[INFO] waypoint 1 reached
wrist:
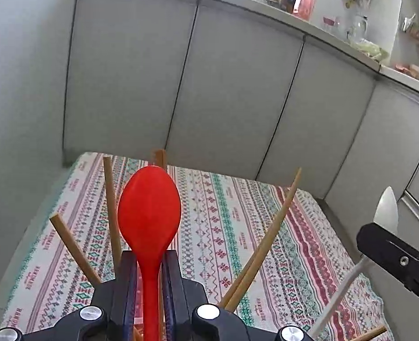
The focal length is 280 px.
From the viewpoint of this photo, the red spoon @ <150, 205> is 5 in away.
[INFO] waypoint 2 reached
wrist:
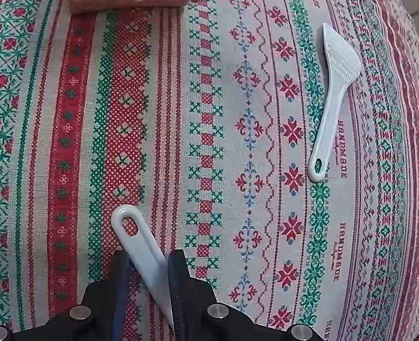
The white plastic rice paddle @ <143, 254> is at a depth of 5 in.
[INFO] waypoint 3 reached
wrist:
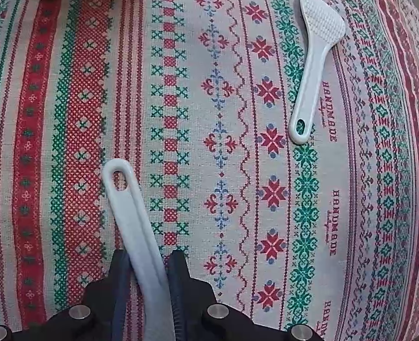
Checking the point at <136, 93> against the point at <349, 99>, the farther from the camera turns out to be the point at <349, 99>.
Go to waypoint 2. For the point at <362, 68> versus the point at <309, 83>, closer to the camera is the point at <309, 83>.
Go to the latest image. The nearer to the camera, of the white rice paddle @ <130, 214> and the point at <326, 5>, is the white rice paddle @ <130, 214>.
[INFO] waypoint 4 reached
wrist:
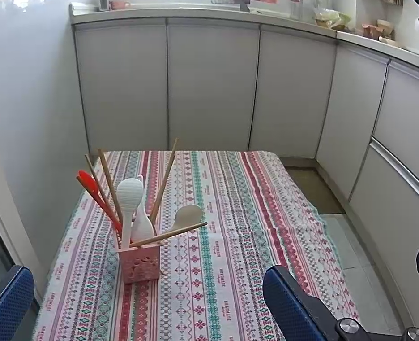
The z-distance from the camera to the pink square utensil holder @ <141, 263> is 17 in.
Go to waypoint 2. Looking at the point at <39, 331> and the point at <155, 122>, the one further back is the point at <155, 122>.
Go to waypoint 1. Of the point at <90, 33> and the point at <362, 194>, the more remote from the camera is the point at <362, 194>.
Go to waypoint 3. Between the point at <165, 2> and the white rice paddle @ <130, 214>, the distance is 5 in.
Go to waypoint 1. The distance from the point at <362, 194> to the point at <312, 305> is 32 in.
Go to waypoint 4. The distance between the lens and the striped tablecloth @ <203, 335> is 15 in.
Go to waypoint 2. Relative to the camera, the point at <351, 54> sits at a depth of 8 in.
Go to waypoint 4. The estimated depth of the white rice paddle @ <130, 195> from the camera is 17 in.
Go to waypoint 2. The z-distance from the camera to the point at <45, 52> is 4 in.
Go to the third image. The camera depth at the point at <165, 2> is 5 in.
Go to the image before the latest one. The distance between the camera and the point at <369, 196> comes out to 7 in.
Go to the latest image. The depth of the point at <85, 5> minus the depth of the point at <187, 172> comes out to 10 in.
